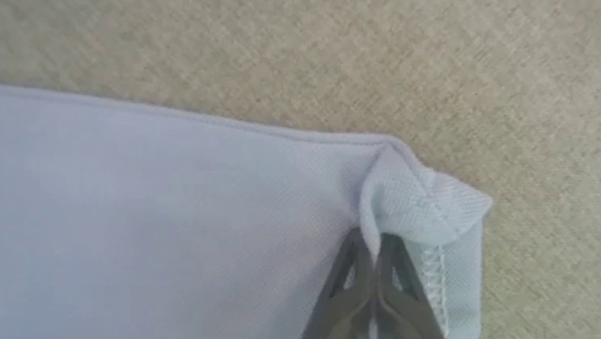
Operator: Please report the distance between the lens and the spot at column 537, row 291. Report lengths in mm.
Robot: 95 millimetres.
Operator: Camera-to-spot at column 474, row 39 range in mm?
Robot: 98 millimetres.
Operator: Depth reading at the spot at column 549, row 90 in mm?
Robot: 98 millimetres.
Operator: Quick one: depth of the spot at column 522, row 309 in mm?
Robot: 95 millimetres.
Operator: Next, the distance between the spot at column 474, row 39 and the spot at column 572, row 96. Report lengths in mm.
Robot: 32 millimetres.
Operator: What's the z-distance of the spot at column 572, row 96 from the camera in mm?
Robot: 98 millimetres.
